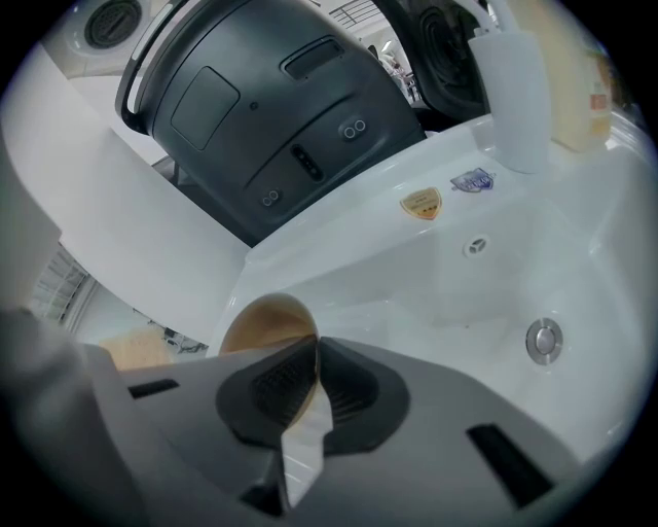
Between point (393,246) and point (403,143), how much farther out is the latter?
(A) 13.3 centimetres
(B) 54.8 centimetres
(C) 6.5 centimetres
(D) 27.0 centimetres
(A)
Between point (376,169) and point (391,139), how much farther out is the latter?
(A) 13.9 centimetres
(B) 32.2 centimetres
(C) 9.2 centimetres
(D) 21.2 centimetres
(C)
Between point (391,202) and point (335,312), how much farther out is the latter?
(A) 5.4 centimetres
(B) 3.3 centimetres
(B)
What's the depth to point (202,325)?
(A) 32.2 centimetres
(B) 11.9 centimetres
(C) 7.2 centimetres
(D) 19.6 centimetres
(A)
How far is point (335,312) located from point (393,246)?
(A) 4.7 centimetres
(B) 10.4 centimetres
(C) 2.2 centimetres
(B)
